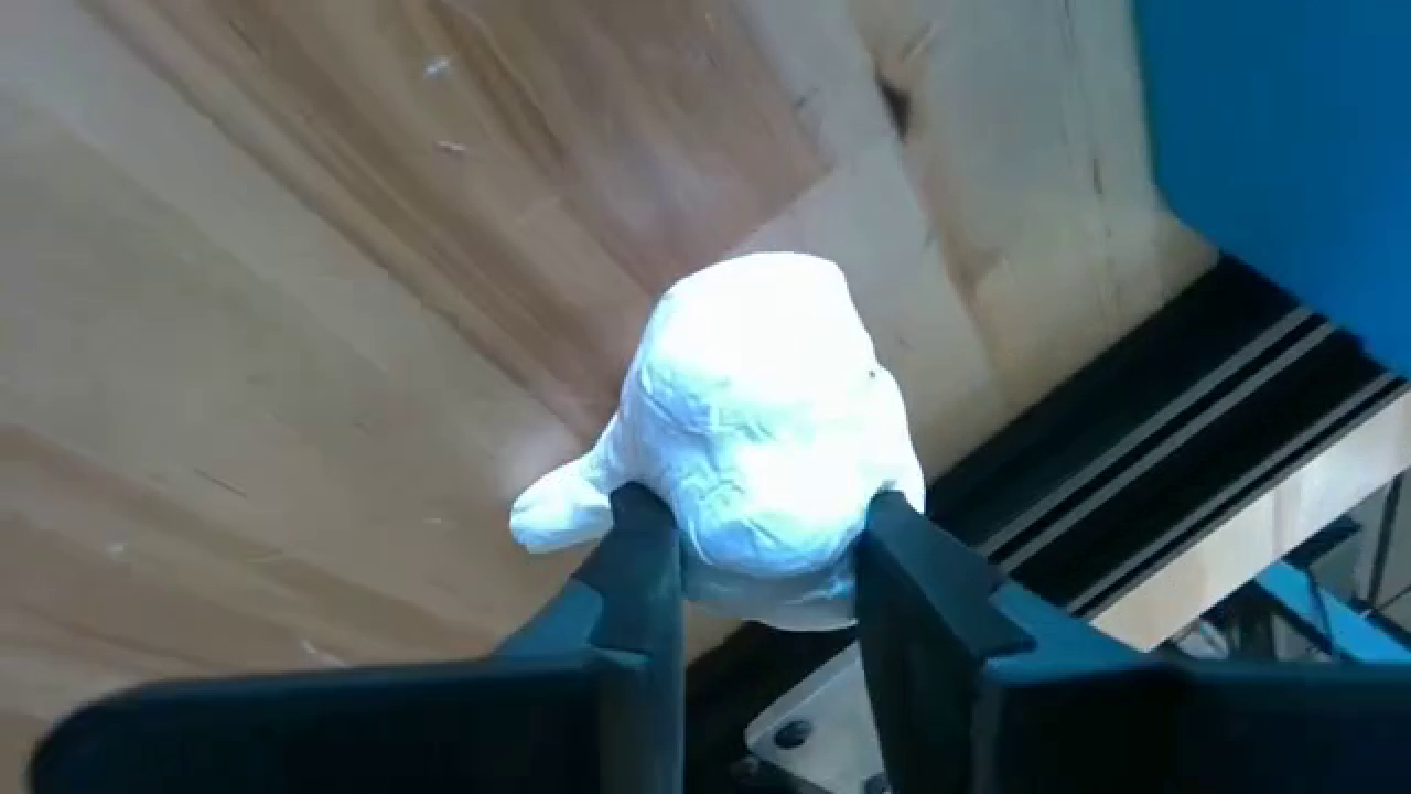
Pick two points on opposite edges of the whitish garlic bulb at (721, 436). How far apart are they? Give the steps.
Real span ≈ 4.0 cm
Opposite edges: (626, 368), (859, 535)
Span in the image = √((859 - 626)² + (535 - 368)²) = 287 px
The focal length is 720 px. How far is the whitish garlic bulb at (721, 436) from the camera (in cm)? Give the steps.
Distance from the camera = focal length × real span / span in the image = 720 × 4.0 / 287 = 10.0 cm
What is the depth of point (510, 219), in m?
0.112
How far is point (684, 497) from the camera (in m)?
0.093
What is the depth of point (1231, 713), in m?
0.037
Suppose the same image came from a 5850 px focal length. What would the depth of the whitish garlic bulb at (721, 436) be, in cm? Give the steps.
Distance from the camera = focal length × real span / span in the image = 5850 × 4.0 / 287 = 81.5 cm
